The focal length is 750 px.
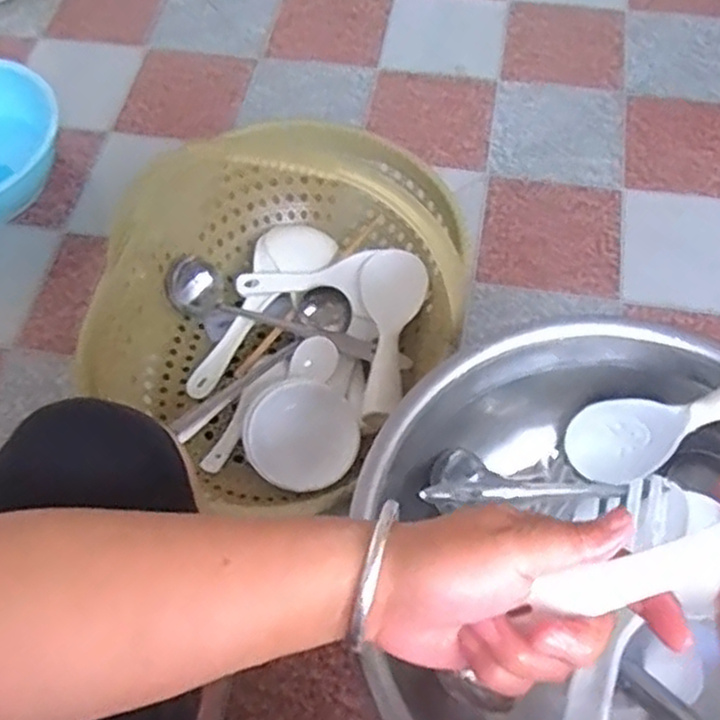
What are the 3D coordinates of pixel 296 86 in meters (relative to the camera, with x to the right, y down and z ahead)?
(-0.093, -0.401, 1.093)

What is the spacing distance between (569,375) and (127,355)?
384mm

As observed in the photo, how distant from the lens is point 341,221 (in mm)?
832

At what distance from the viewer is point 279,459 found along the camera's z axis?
65.3 cm

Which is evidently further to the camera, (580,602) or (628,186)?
(628,186)

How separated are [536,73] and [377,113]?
25.9 cm

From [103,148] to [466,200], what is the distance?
51.4 cm

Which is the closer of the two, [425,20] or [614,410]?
[614,410]

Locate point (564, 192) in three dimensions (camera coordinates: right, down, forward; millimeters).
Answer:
(284, -232, 1038)

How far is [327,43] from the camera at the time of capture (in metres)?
1.194

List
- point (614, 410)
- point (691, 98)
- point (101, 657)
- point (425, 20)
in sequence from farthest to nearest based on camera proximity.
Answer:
1. point (425, 20)
2. point (691, 98)
3. point (614, 410)
4. point (101, 657)

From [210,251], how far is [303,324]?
0.137 meters

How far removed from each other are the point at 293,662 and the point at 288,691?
1.08 inches

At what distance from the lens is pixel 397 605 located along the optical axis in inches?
12.33

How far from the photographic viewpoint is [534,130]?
1086 millimetres

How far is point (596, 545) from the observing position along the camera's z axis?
0.311 metres

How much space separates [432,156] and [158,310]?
0.511m

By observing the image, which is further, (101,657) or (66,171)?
(66,171)

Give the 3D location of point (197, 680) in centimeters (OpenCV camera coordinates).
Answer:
(-7.0, 13.9, 32.4)

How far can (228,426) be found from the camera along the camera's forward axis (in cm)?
70.2

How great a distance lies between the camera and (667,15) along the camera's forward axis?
1.183 meters

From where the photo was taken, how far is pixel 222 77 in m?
1.155

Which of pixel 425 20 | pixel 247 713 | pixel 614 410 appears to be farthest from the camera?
pixel 425 20
